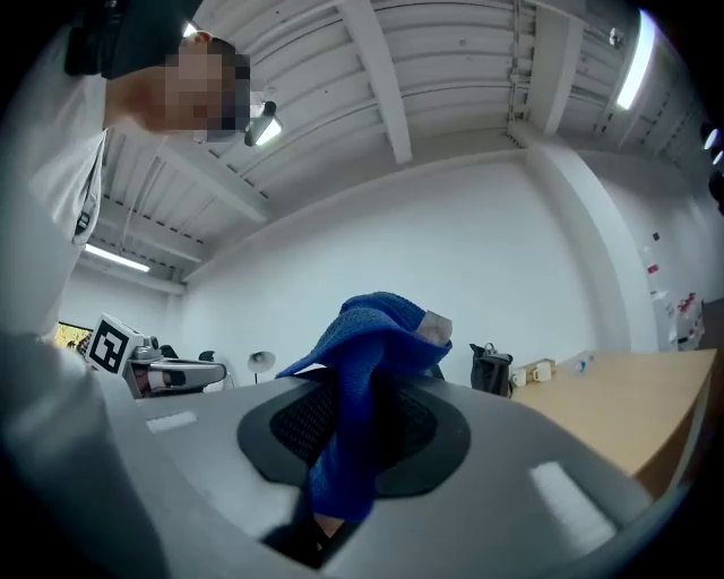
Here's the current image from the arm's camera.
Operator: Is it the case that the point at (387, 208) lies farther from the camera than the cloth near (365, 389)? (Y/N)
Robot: Y
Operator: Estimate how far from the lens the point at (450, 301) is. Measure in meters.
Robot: About 0.994 meters
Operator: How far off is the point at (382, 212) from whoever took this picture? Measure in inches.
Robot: About 51.1 inches
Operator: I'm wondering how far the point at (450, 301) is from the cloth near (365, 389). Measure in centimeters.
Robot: About 105.2 centimeters
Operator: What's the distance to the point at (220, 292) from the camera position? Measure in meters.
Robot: About 1.911 meters
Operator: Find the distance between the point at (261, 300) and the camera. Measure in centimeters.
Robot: About 157.6 centimeters
